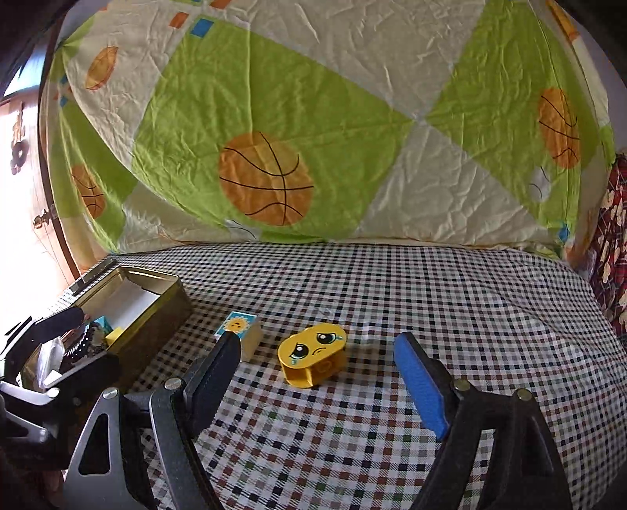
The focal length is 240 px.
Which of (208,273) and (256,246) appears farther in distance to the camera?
(256,246)

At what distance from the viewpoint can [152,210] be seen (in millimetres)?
423

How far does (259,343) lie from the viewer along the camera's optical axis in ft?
0.791

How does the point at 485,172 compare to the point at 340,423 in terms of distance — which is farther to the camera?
the point at 485,172

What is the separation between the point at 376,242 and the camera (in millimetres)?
395

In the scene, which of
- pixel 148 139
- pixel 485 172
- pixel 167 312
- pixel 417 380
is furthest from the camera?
pixel 148 139

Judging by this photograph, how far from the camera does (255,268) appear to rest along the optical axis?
0.375 m

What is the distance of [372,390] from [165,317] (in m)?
0.240

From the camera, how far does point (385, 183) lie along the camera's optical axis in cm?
32.9

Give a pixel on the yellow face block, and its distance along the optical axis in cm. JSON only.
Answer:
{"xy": [314, 355], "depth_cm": 18.7}

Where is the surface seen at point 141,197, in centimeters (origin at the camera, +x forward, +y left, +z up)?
(41.1, 38.5, 15.9)

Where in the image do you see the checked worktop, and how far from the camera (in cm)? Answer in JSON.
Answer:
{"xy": [451, 306], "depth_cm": 25.9}

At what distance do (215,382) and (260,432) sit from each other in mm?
116

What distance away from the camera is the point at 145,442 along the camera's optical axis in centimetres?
13.0

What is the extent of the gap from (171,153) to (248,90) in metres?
0.178

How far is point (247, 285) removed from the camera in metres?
0.338

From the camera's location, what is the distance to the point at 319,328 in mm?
214

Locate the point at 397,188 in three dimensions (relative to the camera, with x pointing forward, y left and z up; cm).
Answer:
(32.9, -12.0, 12.1)

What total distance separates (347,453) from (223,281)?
29.5 cm
